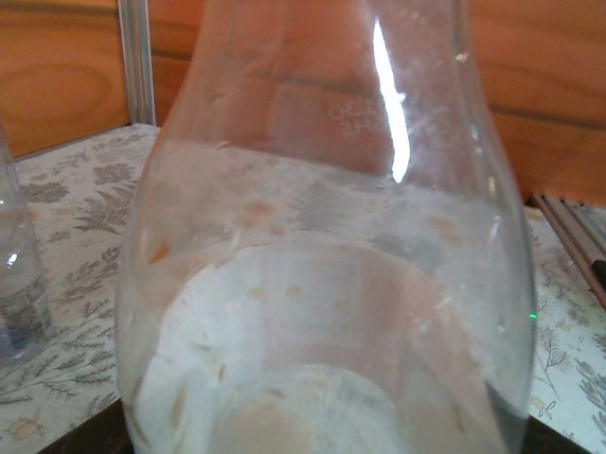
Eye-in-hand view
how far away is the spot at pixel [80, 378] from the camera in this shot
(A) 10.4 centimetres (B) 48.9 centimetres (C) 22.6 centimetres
C
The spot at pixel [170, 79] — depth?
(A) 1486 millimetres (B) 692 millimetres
B
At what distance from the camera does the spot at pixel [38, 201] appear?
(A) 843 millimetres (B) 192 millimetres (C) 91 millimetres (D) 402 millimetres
D
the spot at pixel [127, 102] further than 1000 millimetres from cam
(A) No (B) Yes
A
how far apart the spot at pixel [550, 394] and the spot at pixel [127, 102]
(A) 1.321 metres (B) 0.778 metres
B
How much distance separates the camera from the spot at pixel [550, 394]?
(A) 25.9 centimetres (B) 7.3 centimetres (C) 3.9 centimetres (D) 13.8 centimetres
A
